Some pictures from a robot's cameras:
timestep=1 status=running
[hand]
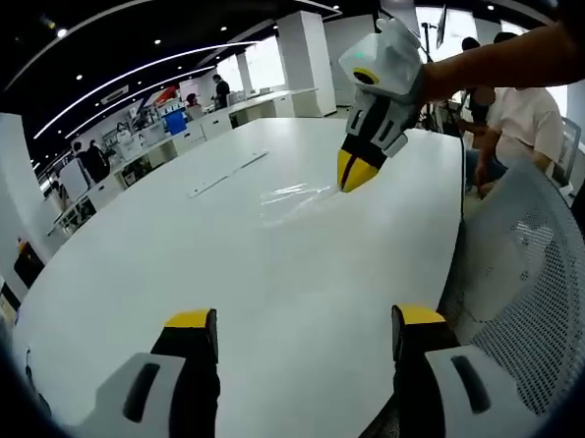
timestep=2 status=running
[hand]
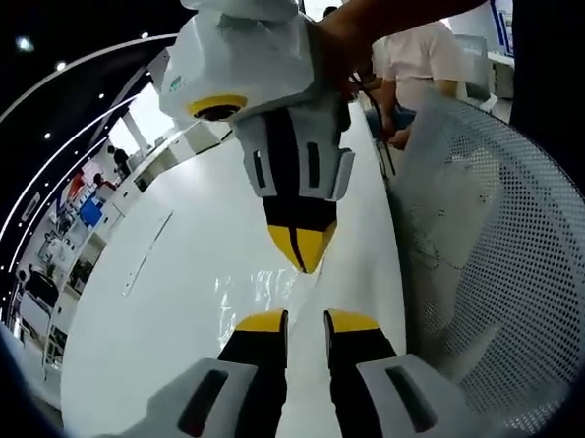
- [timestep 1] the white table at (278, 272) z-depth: 28.3cm
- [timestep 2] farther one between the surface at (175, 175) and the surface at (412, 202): the surface at (175, 175)
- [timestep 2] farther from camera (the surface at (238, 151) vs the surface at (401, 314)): the surface at (238, 151)
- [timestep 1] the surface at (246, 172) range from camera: 58.7cm
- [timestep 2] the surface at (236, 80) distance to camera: 6.1cm
